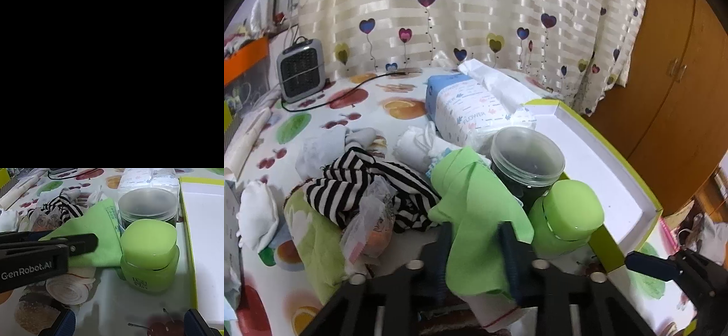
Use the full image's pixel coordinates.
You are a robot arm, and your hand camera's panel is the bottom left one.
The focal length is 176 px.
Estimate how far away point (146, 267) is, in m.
0.147
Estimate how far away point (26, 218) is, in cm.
26.4
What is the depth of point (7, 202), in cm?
39.3
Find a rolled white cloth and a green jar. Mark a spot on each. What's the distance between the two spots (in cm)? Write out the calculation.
Rolled white cloth: pixel (69, 288), depth ≈ 15.8 cm
Green jar: pixel (150, 257), depth ≈ 13.8 cm
Offset across the image ≈ 7.8 cm
Depth offset = 15.8 - 13.8 = 2.0 cm
Straight-line distance = √(offset across the image² + depth offset²) = √(7.8² + 2.0²) = 8.1 cm
